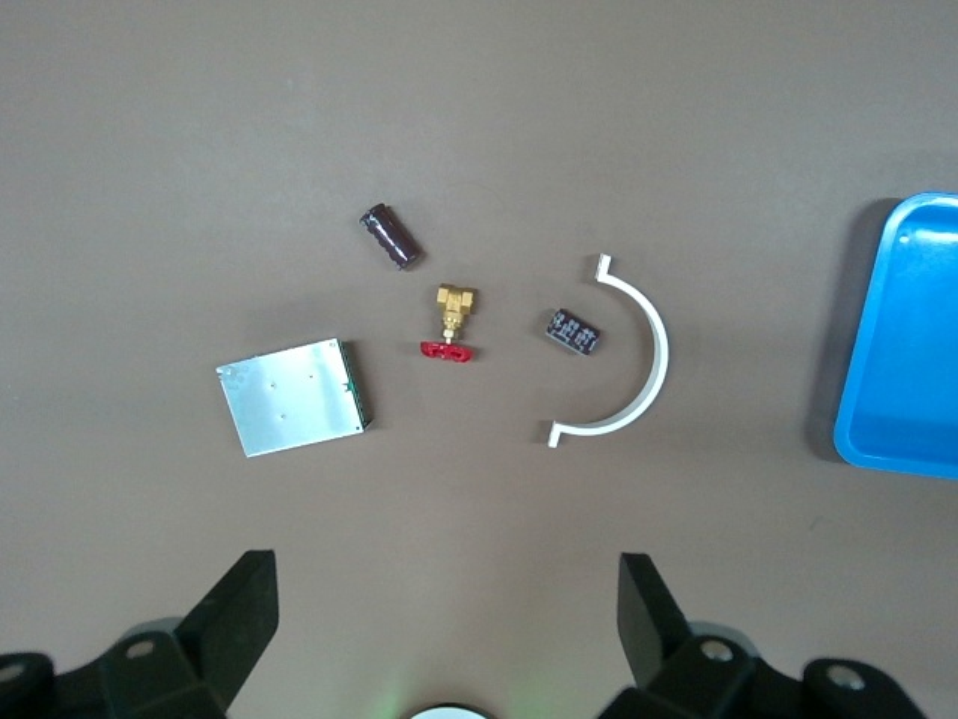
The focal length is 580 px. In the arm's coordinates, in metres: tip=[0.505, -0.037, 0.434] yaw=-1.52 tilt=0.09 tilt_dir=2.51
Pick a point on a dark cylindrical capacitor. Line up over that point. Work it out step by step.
Dark cylindrical capacitor: at (380, 220)
Spot straight below the gripper: (498, 358)
Offset right in the picture ≈ -0.109 m
Offset up in the picture ≈ 0.139 m
Picture right, in the arm's axes = (cos(yaw), sin(yaw)) = (cos(-1.52), sin(-1.52)) = (0.051, -0.999)
Picture up, in the arm's axes = (-sin(yaw), cos(yaw)) = (0.999, 0.051)
Move = offset right × picture right + offset up × picture up = -0.109 × (0.051, -0.999) + 0.139 × (0.999, 0.051) = (0.133, 0.116) m
Goal = tip + move = (0.505, -0.037) + (0.133, 0.116) = (0.638, 0.079) m
Length of the move = √(0.133² + 0.116²) = 0.176 m
Lined up before the move (within 0.02 m)? 0.176 ≥ 0.02, so no
